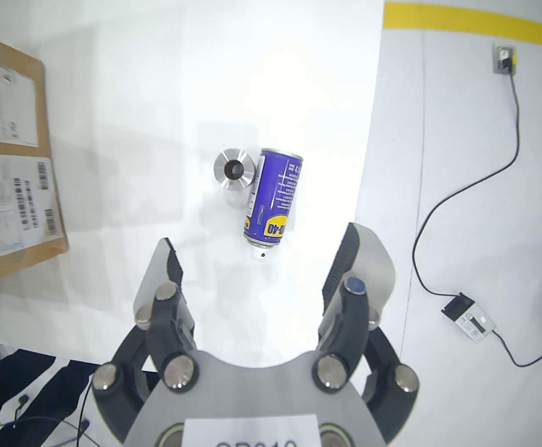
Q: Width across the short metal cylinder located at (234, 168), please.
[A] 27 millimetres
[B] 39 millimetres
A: B
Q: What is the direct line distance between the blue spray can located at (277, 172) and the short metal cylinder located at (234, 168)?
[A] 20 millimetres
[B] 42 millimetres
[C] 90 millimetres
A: B
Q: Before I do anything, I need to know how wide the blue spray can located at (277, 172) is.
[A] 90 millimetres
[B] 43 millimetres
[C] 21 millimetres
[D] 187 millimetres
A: B
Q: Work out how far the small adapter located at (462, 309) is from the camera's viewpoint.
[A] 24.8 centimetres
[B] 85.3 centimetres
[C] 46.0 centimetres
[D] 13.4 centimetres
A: B
